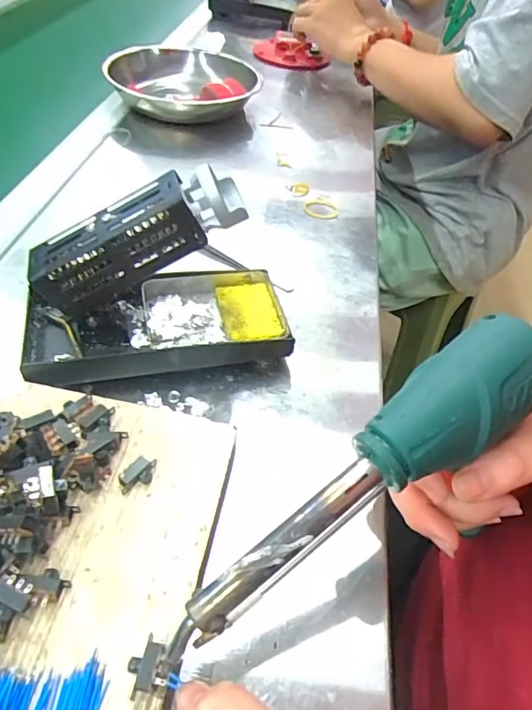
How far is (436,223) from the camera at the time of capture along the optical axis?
75.2 cm

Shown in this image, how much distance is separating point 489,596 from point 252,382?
0.585ft

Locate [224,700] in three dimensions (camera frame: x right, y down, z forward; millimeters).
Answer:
(-13, 110, 156)

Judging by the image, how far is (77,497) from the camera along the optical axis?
0.791 ft

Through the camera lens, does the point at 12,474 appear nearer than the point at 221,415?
Yes

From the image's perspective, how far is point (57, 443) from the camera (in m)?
0.25

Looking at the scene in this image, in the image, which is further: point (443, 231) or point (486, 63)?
point (443, 231)

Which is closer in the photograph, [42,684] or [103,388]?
[42,684]

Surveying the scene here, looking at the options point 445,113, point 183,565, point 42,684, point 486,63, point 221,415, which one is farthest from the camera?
point 445,113

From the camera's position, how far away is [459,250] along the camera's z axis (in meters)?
0.74

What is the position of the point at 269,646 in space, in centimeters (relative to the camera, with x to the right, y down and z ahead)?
(0.2, 13.1, 22.1)

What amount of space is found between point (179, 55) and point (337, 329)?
480 mm

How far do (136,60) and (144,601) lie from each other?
24.42 inches

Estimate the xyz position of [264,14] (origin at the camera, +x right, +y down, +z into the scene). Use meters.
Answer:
(-0.003, -0.611, 0.883)

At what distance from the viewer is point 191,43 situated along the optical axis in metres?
0.93

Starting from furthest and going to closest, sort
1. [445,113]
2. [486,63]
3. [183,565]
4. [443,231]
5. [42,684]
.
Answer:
[443,231], [445,113], [486,63], [183,565], [42,684]

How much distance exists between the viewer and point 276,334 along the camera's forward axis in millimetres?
332

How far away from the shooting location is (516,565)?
253 millimetres

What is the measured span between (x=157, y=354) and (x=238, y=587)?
0.16 m

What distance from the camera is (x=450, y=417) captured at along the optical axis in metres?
0.19

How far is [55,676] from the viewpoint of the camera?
0.19 metres

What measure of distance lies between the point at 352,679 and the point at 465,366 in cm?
14.3
